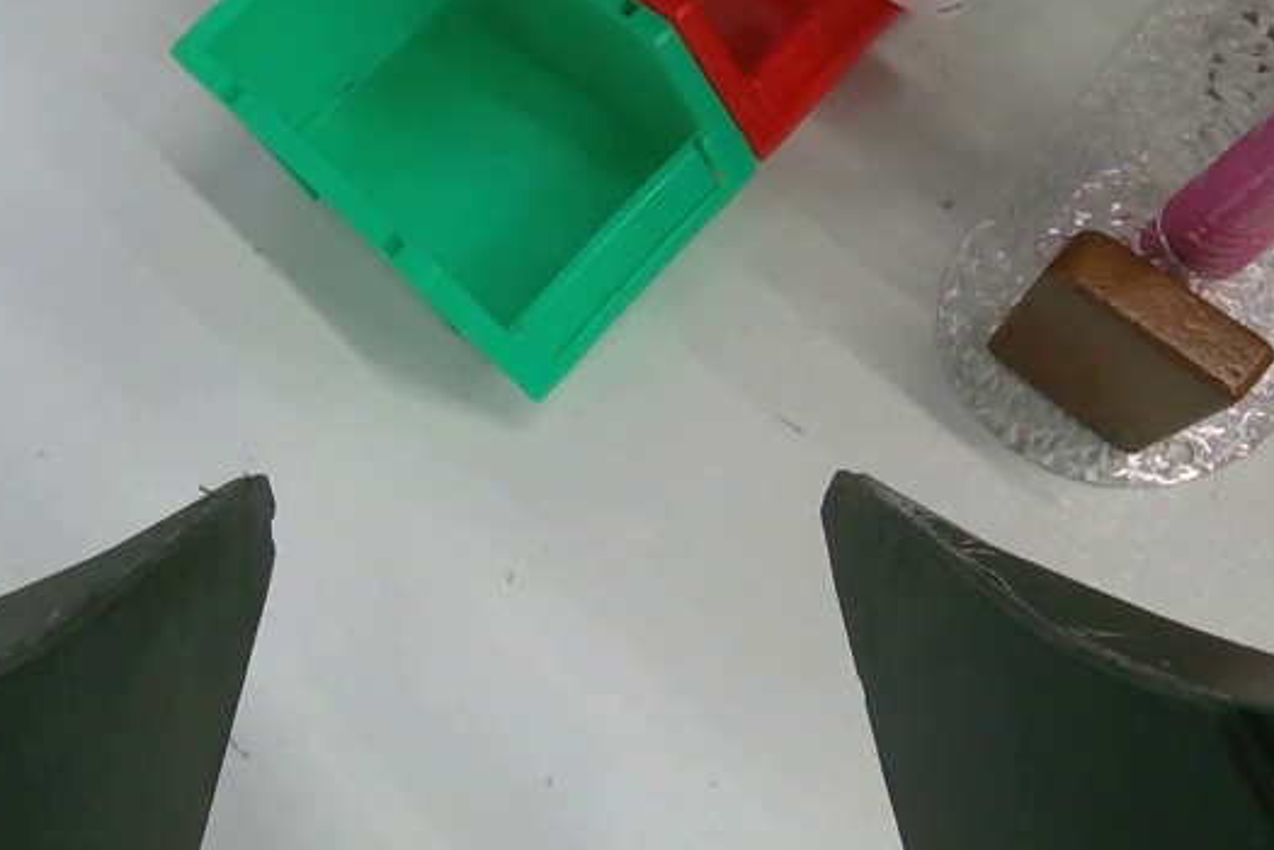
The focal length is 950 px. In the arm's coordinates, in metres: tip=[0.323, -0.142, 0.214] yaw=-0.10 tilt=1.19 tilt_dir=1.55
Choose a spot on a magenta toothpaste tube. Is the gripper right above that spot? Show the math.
Magenta toothpaste tube: pixel (1263, 188)
Where the gripper would land: (663, 589)
Error right in the image ~ 0.162 m
Error up in the image ~ 0.084 m
Image right, in the arm's axes = (cos(yaw), sin(yaw)) = (cos(-0.10), sin(-0.10)) = (0.995, -0.100)
Image up, in the arm's axes = (-sin(yaw), cos(yaw)) = (0.100, 0.995)
Move = error right * image right + error up * image up = 0.162 * (0.995, -0.100) + 0.084 * (0.100, 0.995) = (0.170, 0.067) m
New position = tip + move = (0.323, -0.142) + (0.170, 0.067) = (0.493, -0.075) m
Distance to move = sqrt(0.170**2 + 0.067**2) = 0.183 m
Lined up (within 0.02 m)? 0.183 >= 0.02, so no
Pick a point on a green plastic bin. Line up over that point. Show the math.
Green plastic bin: pixel (513, 127)
Where the gripper would land: (663, 589)
Error right in the image ~ -0.055 m
Error up in the image ~ 0.192 m
Image right, in the arm's axes = (cos(yaw), sin(yaw)) = (cos(-0.10), sin(-0.10)) = (0.995, -0.100)
Image up, in the arm's axes = (-sin(yaw), cos(yaw)) = (0.100, 0.995)
Move = error right * image right + error up * image up = -0.055 * (0.995, -0.100) + 0.192 * (0.100, 0.995) = (-0.036, 0.197) m
New position = tip + move = (0.323, -0.142) + (-0.036, 0.197) = (0.287, 0.055) m
Distance to move = sqrt((-0.036)**2 + 0.197**2) = 0.200 m
Lined up before the move (within 0.02 m)? 0.200 >= 0.02, so no
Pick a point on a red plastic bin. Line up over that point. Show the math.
Red plastic bin: pixel (777, 1)
Where the gripper would land: (663, 589)
Error right in the image ~ 0.058 m
Error up in the image ~ 0.239 m
Image right, in the arm's axes = (cos(yaw), sin(yaw)) = (cos(-0.10), sin(-0.10)) = (0.995, -0.100)
Image up, in the arm's axes = (-sin(yaw), cos(yaw)) = (0.100, 0.995)
Move = error right * image right + error up * image up = 0.058 * (0.995, -0.100) + 0.239 * (0.100, 0.995) = (0.082, 0.232) m
New position = tip + move = (0.323, -0.142) + (0.082, 0.232) = (0.405, 0.090) m
Distance to move = sqrt(0.082**2 + 0.232**2) = 0.246 m
Lined up before the move (within 0.02 m)? 0.246 >= 0.02, so no
